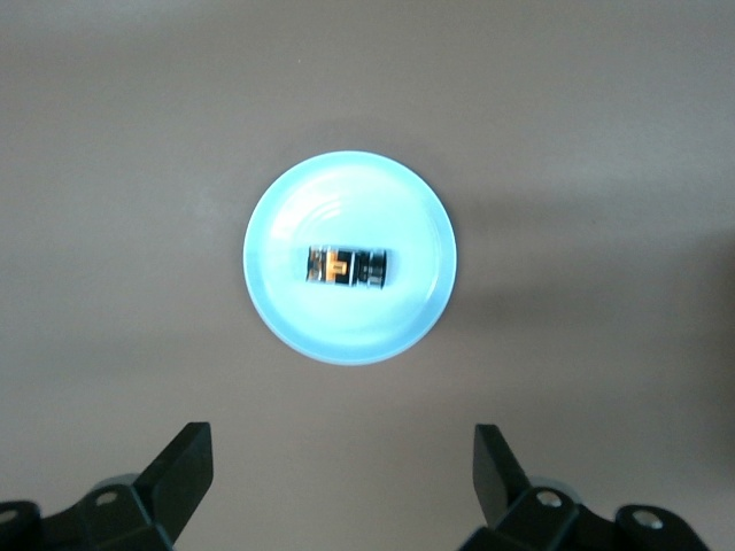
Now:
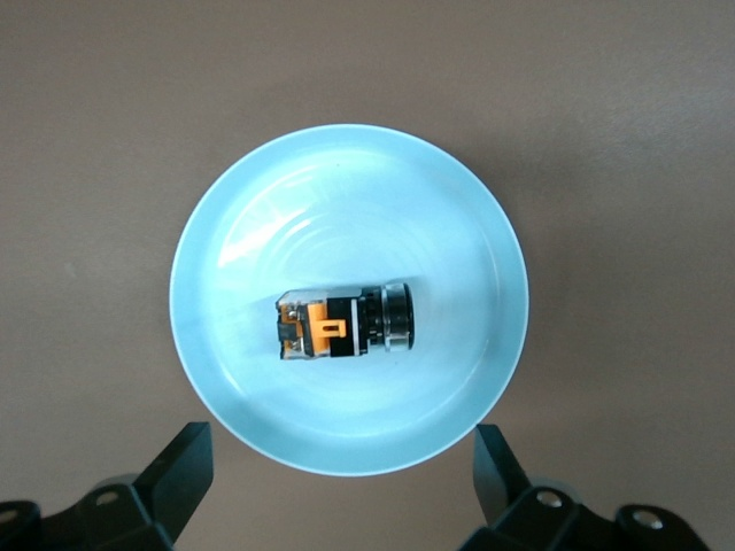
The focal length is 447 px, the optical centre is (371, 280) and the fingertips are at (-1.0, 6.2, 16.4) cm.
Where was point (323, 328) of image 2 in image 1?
[333, 267]
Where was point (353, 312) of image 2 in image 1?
[352, 260]
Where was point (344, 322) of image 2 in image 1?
[346, 265]
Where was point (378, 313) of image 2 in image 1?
[366, 264]
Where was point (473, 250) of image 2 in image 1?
[429, 239]
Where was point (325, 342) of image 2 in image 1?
[333, 275]
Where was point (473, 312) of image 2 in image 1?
[423, 277]
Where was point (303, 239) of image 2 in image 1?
[329, 215]
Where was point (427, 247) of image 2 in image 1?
[402, 233]
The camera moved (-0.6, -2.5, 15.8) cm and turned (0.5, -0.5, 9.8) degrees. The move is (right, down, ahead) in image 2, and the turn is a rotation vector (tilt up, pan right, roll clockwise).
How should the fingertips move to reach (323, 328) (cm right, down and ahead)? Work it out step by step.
Same point in image 1: (333, 267)
Lens distortion: small
With the camera's turn undone = (333, 267) rotated by (-0.5, 0.5, -9.8) degrees = (336, 277)
Disparity in y = 277 - 328 = -51 px
Pixels from centre = 277 - 280 = -3 px
Depth = (focal length * move down - pixels from centre * move ahead) / disparity = (447 * (-2.5) - (-3) * 15.8) / (-51) = (-1117.5 - (-47.4)) / (-51) = -1070.1 / (-51) = 21.0 cm
Right of the camera = (x - centre x) * depth / focal length = (323 - 371) * 21.0 / 447 = -2.3 cm
Down from the camera = (y - centre y) * depth / focal length = (328 - 280) * 21.0 / 447 = 2.3 cm
From the fingertips = (right, down, depth) - fingertips = (-2.3, 2.3, 21.0) - (-1.0, 6.2, 16.4) = (-1.3, -3.9, 4.6) cm
Between the fingers? no
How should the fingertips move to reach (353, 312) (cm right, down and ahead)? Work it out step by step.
Same point in image 1: (352, 260)
Lens distortion: small
With the camera's turn undone = (352, 260) rotated by (-0.5, 0.5, -9.8) degrees = (353, 267)
Disparity in y = 267 - 312 = -45 px
Pixels from centre = 267 - 280 = -13 px
Depth = (focal length * move down - pixels from centre * move ahead) / disparity = (447 * (-2.5) - (-13) * 15.8) / (-45) = (-1117.5 - (-205.4)) / (-45) = -912.1 / (-45) = 20.3 cm
Right of the camera = (x - centre x) * depth / focal length = (353 - 371) * 20.3 / 447 = -0.8 cm
Down from the camera = (y - centre y) * depth / focal length = (312 - 280) * 20.3 / 447 = 1.5 cm
From the fingertips = (right, down, depth) - fingertips = (-0.8, 1.5, 20.3) - (-1.0, 6.2, 16.4) = (0.2, -4.7, 3.9) cm
Between the fingers? no
